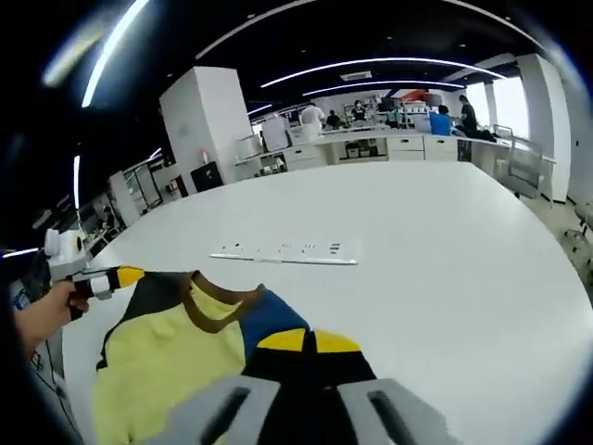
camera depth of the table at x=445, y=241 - 24.4 cm.
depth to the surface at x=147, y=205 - 451.2 cm.
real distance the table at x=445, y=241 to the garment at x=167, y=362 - 40.9 cm.
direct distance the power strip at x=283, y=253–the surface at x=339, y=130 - 473.7 cm.
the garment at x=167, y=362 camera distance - 15.0 cm.
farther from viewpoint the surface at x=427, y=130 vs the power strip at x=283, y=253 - The surface at x=427, y=130.
